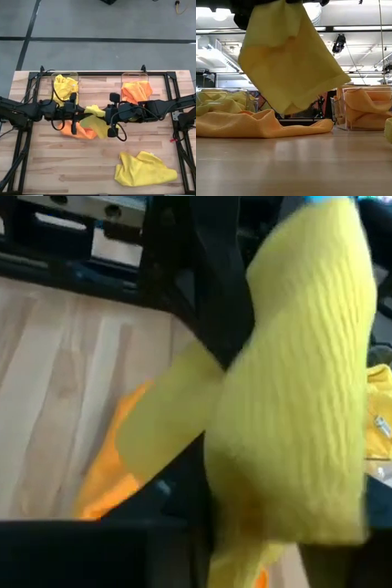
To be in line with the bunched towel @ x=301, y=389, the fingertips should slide 0.2 in right.
